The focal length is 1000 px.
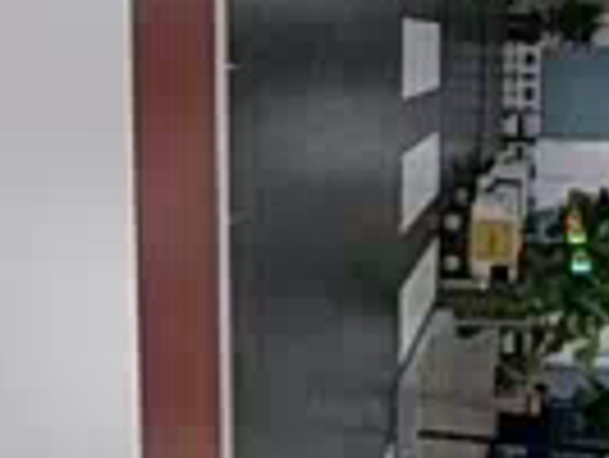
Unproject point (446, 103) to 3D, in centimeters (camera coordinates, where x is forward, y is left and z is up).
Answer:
(928.8, -132.6, 119.2)

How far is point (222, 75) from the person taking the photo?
3172 millimetres

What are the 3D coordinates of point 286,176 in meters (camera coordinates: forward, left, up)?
(4.017, 0.076, 0.218)

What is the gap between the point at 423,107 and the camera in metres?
7.812

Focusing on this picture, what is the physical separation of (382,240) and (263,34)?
2807 millimetres

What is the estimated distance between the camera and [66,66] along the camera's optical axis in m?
0.553

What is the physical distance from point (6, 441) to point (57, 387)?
0.168 ft

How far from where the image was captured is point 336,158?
192.10 inches

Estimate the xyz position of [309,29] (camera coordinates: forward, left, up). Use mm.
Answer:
(4237, -18, 862)

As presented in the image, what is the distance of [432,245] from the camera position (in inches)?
343.39

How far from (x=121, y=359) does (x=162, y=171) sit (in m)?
2.126

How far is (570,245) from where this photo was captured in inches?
376.28

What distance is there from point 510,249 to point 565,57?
125.68 inches

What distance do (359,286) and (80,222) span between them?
16.621 feet

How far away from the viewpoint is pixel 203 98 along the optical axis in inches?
119.35

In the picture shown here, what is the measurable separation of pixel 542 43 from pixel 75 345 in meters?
11.155

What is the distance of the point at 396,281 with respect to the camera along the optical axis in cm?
679.9

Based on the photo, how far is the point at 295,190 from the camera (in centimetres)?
413.4
